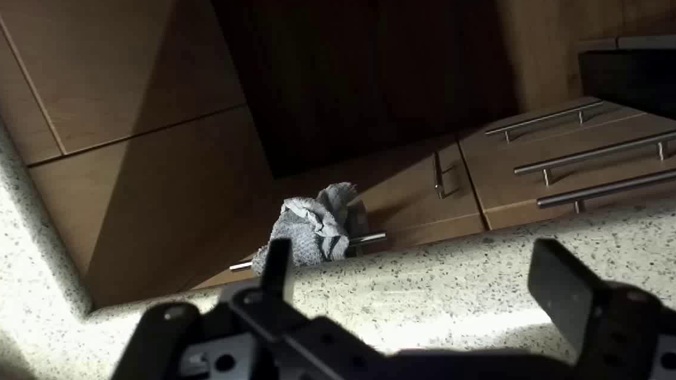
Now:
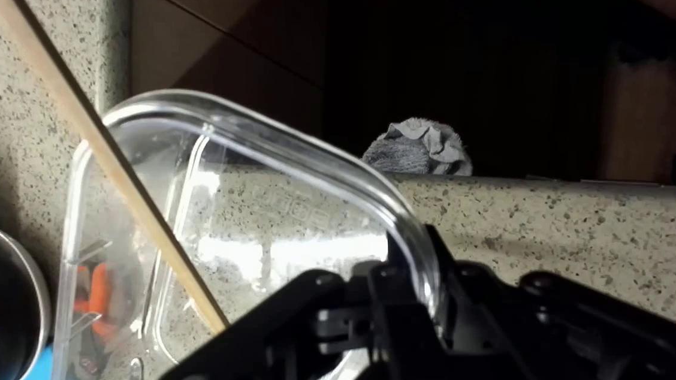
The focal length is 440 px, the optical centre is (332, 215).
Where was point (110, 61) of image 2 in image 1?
[45, 252]
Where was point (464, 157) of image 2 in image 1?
[340, 232]
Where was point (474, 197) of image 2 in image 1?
[343, 282]
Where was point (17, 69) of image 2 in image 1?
out of view
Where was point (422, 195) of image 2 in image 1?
[308, 290]
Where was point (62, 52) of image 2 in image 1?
[7, 255]
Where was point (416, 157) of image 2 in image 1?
[307, 234]
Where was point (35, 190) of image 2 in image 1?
[38, 355]
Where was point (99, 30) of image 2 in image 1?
[26, 233]
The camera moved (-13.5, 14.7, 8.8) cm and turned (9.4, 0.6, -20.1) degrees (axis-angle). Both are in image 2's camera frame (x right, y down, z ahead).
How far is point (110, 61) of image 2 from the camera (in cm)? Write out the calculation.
Same point in image 1: (45, 252)
Lens distortion: small
With the camera's turn undone = (45, 252) rotated by (-9.4, -0.6, 20.1) degrees = (28, 221)
Shift in y = 221 - 61 = 160 px
Pixels from centre = 221 - 215 = 6 px
Depth = (focal length × move down - pixels from centre × move ahead) / shift = (440 × 14.7 - 6 × 8.8) / 160 = (6468 - 52.8) / 160 = 6415.2 / 160 = 40.1 cm
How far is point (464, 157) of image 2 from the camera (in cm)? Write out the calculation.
Same point in image 1: (340, 232)
Lens distortion: small
With the camera's turn undone = (340, 232) rotated by (-9.4, -0.6, 20.1) degrees = (316, 305)
Shift in x = 316 - 464 = -148 px
Pixels from centre = 316 - 332 = -16 px
Depth = (focal length × move right - pixels from centre × move ahead) / shift = (440 × (-13.5) - (-16) × 8.8) / (-148) = (-5940 - (-140.8)) / (-148) = -5799.2 / (-148) = 39.2 cm
